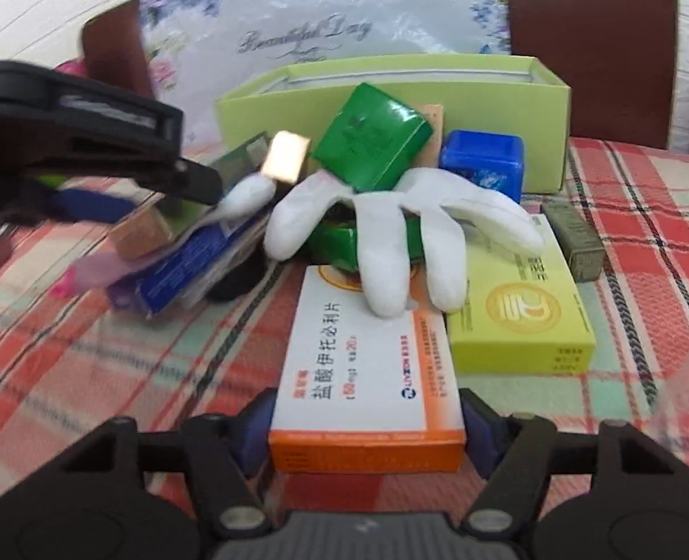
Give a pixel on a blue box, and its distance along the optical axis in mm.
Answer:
[481,158], 245 mm

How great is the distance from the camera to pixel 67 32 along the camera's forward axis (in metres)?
0.537

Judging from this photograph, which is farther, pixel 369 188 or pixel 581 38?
pixel 581 38

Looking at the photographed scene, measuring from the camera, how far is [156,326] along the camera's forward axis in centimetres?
23.2

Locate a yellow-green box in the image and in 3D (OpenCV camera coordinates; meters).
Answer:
(521, 312), at (0.079, 0.014, 0.177)

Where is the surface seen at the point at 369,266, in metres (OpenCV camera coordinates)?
(0.010, -0.006, 0.171)

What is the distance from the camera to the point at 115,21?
0.495 m

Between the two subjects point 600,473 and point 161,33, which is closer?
point 600,473

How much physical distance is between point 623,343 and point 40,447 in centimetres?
29.9

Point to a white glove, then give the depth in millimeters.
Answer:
(398,227), 194 millimeters

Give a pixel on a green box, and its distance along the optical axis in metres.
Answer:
[373,136], 0.257 metres

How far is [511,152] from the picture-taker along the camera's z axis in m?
0.247

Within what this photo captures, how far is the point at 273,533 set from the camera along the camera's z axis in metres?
0.053

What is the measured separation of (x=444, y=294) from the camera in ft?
0.581

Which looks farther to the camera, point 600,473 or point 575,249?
point 575,249

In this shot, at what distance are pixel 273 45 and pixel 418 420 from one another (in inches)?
19.74

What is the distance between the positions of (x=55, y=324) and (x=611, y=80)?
0.584 m

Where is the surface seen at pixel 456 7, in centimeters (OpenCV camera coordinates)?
(12.0, -30.5, 38.7)

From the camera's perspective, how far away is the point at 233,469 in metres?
0.071

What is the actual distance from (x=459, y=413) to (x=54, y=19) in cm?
87.4

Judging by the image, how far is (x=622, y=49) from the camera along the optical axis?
347mm
